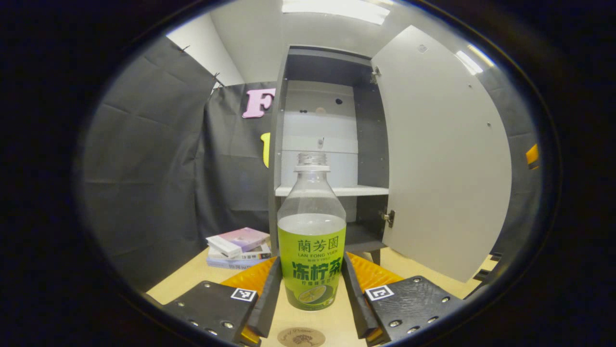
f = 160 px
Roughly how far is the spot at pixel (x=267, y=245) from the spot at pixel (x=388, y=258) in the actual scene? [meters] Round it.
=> Straight line: 0.52m.
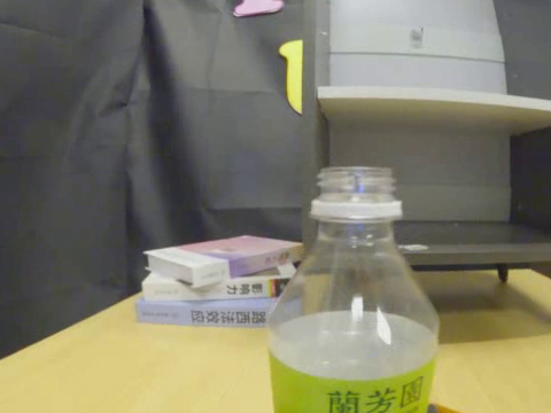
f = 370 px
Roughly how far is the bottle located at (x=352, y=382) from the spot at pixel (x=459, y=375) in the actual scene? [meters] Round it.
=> Straight line: 0.31m.
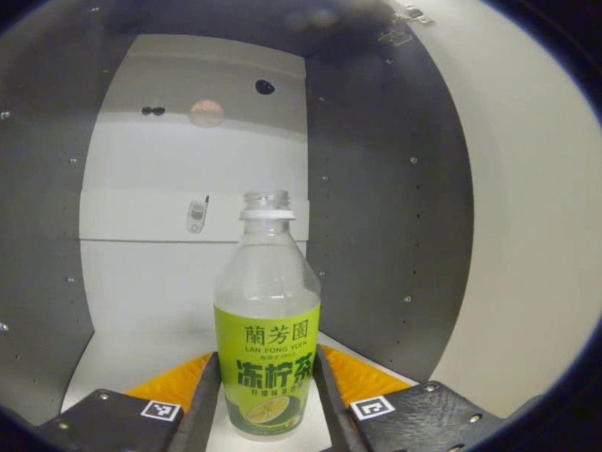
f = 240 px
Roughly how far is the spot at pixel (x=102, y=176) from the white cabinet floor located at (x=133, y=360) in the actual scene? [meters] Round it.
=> Straight line: 0.28m.
